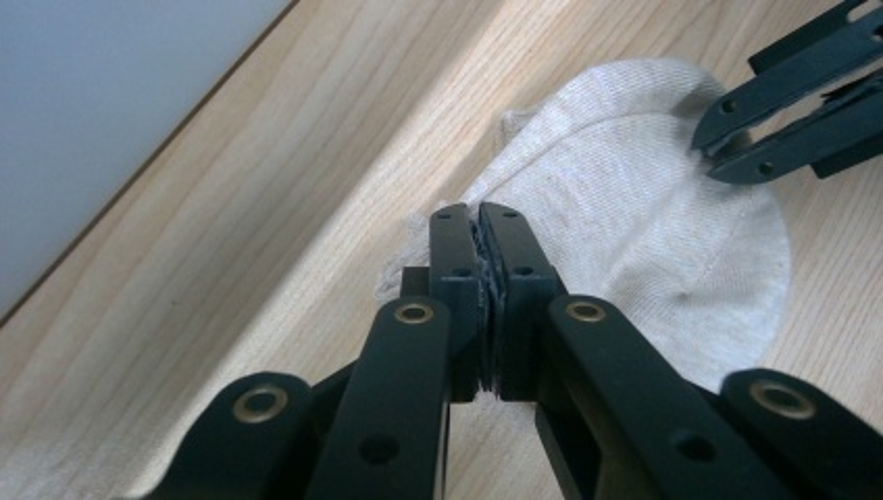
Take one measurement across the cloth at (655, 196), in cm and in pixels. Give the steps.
True size ≈ 7.2 cm
Endpoints: (543, 104), (782, 302)
Apparent size = sqrt((782 - 543)^2 + (302 - 104)^2) = 310 px
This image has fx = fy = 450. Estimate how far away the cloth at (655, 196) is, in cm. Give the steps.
Depth = focal length * true size / apparent size = 450 * 7.2 / 310 = 10.5 cm
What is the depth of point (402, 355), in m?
0.06
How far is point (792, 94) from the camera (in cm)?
9.6
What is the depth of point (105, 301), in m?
0.11
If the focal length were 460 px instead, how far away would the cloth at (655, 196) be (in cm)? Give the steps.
Depth = focal length * true size / apparent size = 460 * 7.2 / 310 = 10.7 cm
